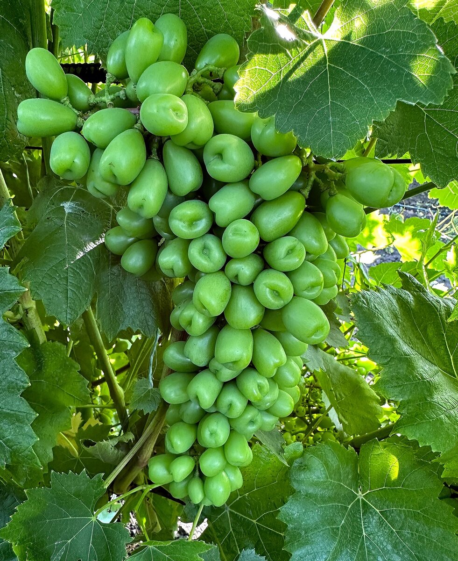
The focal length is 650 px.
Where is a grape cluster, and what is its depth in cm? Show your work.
Location: (208, 233)
Edges: (138, 20), (269, 428)
Apparent size = √((269 - 138)² + (428 - 20)²) = 429 px
Physical size ≈ 18.7 cm
Distance = focal length · physical size / apparent size = 650 · 18.7 / 429 = 28.3 cm
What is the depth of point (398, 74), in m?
0.273
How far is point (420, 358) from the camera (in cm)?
39.7
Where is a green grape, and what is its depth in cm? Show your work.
Location: (142, 47)
Edges: (133, 81), (149, 19)
Apparent size = √((149 - 133)² + (81 - 19)²) = 64 px
Physical size ≈ 2.7 cm
Distance = focal length · physical size / apparent size = 650 · 2.7 / 64 = 27.4 cm
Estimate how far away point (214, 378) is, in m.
0.306
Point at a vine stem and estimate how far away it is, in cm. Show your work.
Location: (143, 441)
Edges: (122, 490), (179, 333)
Apparent size = √((179 - 122)² + (490 - 333)²) = 167 px
Physical size ≈ 9.7 cm
Distance = focal length · physical size / apparent size = 650 · 9.7 / 167 = 37.8 cm
